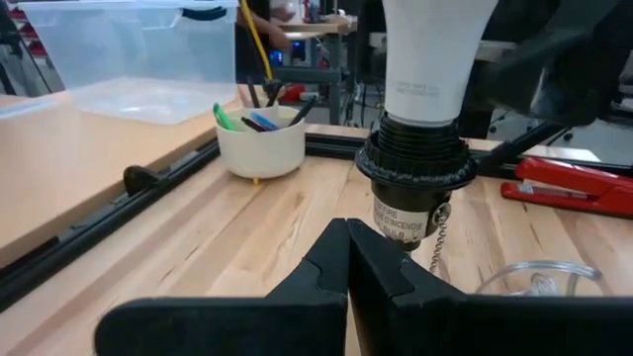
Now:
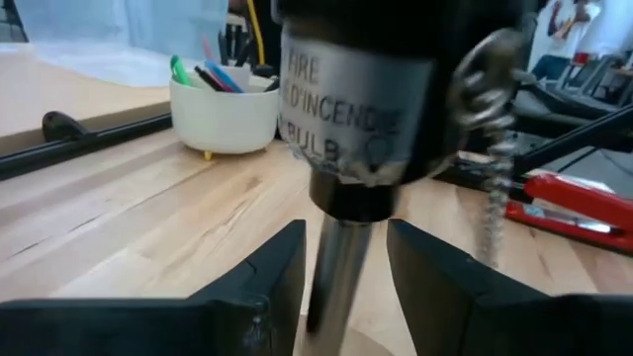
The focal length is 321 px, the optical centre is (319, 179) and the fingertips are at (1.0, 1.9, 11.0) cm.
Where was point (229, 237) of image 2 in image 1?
[297, 247]
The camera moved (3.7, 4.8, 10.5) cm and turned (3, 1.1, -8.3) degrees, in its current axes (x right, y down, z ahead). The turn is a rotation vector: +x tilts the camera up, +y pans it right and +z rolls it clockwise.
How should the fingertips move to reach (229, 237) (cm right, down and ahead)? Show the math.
Same point in image 1: (297, 247)
Lens distortion: small
Without the rotation = (297, 247) rotated by (-3, -1.1, 8.3) degrees = (280, 260)
Disparity in x = 280 - 229 = 51 px
Pixels from centre = 280 - 319 = -39 px
Depth = (focal length * move right - pixels from centre * move ahead) / disparity = (321 * 3.7 - (-39) * 10.5) / 51 = (1187.7 - (-409.5)) / 51 = 1597.2 / 51 = 31.3 cm
Right of the camera = (x - centre x) * depth / focal length = (229 - 319) * 31.3 / 321 = -8.8 cm
Down from the camera = (y - centre y) * depth / focal length = (237 - 179) * 31.3 / 321 = 5.7 cm
From the fingertips = (right, down, depth) - fingertips = (-8.8, 5.7, 31.3) - (1.0, 1.9, 11.0) = (-9.8, 3.8, 20.3) cm
Is that point where the fingertips would close? no
